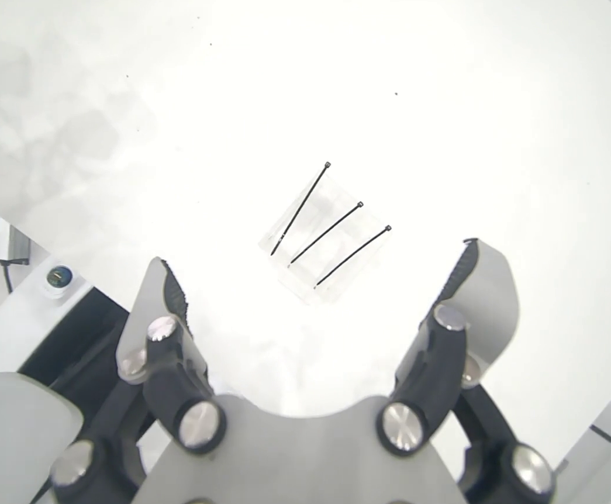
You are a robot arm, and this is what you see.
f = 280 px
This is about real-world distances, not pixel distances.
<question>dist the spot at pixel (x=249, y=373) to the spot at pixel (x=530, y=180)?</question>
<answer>14.9 inches</answer>
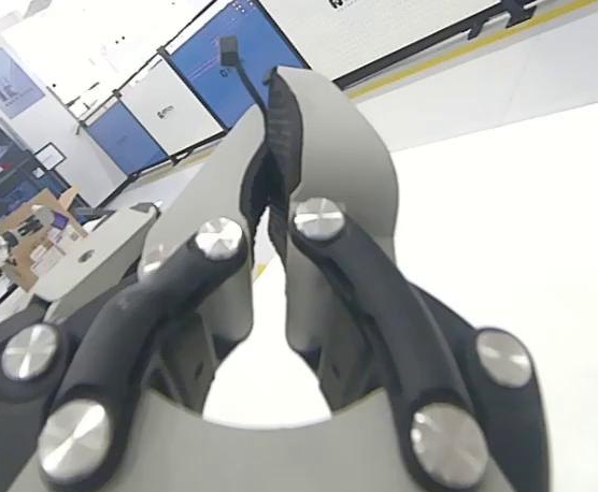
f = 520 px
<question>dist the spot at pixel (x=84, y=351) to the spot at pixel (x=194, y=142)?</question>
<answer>171.1 inches</answer>
